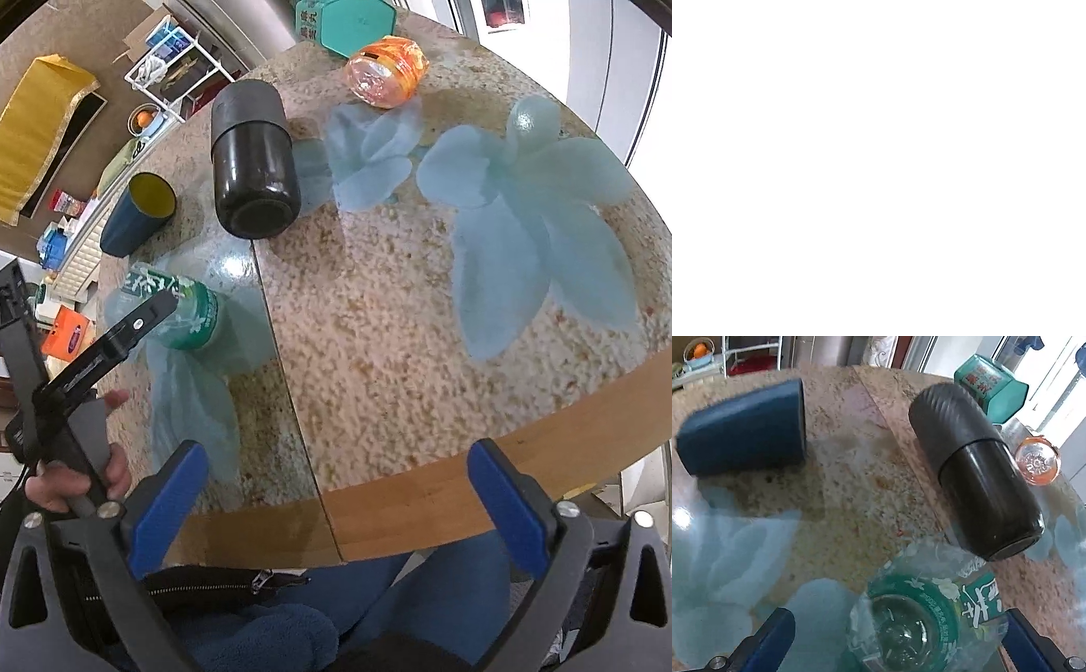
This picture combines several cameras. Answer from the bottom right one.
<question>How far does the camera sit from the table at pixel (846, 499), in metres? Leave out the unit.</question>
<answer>0.200</answer>
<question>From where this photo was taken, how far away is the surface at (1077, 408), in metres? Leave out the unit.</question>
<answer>1.535</answer>
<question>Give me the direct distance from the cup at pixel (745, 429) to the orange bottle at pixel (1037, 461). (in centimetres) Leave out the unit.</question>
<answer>30.9</answer>
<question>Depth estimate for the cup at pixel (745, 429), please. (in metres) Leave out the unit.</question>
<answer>0.156</answer>
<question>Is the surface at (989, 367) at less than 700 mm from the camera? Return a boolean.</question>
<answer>true</answer>
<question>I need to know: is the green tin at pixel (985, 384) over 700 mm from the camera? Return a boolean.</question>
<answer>false</answer>
